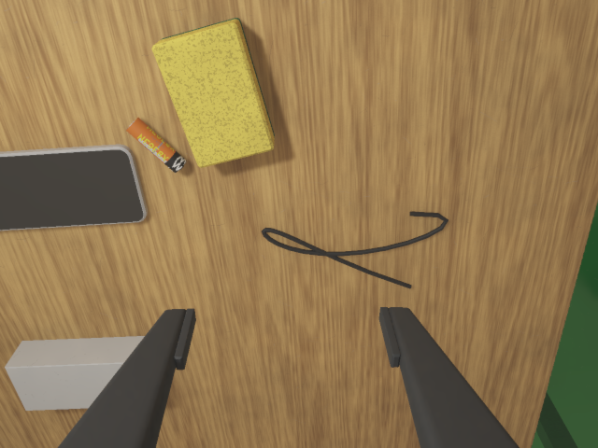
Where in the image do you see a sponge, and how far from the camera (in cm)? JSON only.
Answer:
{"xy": [216, 92], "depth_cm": 34.8}

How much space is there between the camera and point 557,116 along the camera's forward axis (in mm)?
390

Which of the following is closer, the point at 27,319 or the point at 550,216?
the point at 550,216

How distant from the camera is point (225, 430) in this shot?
0.582 meters

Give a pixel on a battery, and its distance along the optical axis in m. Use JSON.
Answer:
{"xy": [156, 145], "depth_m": 0.383}

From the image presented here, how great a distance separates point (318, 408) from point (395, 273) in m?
0.205

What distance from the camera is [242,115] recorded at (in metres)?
0.357

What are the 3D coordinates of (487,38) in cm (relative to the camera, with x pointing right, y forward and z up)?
(13.9, 35.9, 13.7)

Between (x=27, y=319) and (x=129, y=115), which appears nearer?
(x=129, y=115)

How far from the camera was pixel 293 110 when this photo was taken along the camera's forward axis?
1.261 ft

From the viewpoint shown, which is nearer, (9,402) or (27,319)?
(27,319)

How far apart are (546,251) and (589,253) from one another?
1065mm

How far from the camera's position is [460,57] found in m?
0.365

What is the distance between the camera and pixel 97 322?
0.493 meters

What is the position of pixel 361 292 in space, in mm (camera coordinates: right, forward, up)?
(61, 478, -67)

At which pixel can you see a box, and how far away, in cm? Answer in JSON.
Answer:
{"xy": [66, 370], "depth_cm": 47.4}

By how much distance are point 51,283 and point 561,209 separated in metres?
0.477

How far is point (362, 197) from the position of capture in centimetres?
42.4

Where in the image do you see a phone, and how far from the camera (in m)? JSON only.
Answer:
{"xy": [70, 188], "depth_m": 0.407}

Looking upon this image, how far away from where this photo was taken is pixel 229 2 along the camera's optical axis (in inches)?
13.54

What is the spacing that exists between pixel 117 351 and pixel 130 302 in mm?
51
